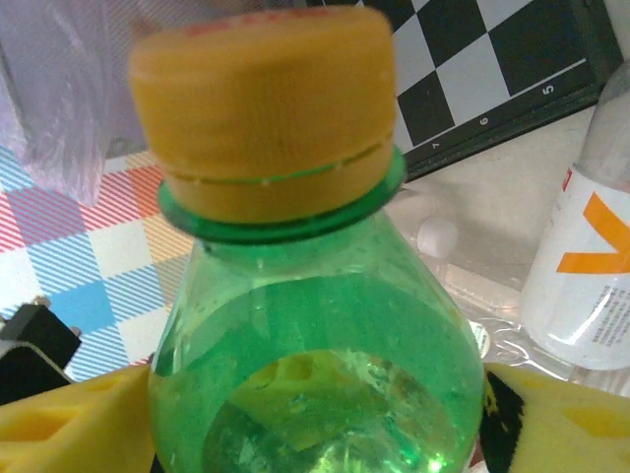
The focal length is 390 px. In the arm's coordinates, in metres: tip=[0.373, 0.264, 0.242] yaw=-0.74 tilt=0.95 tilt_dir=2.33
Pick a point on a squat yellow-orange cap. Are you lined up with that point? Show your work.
Squat yellow-orange cap: at (267, 109)
Going straight down, the gripper lands at: (316, 383)
Error right in the image ~ 0.014 m (measured parallel to the ground, though from here the point appears left of the landing spot)
Error up in the image ~ 0.064 m
Image right, in the arm's axes = (cos(yaw), sin(yaw)) = (cos(-0.74), sin(-0.74)) = (0.738, -0.674)
Image up, in the arm's axes = (-sin(yaw), cos(yaw)) = (0.674, 0.738)
Move = error right * image right + error up * image up = 0.014 * (0.738, -0.674) + 0.064 * (0.674, 0.738) = (0.053, 0.038) m
Goal = tip + move = (0.373, 0.264) + (0.053, 0.038) = (0.426, 0.302) m
Length of the move = sqrt(0.053**2 + 0.038**2) = 0.065 m
Lined up (within 0.02 m)? 0.065 >= 0.02, so no
